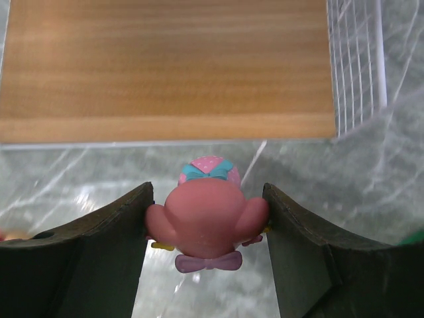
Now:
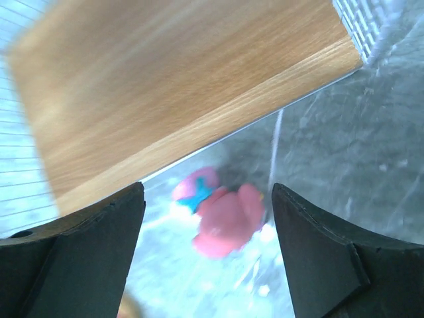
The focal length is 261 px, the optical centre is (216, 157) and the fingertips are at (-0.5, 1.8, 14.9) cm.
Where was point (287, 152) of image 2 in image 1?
[261, 168]
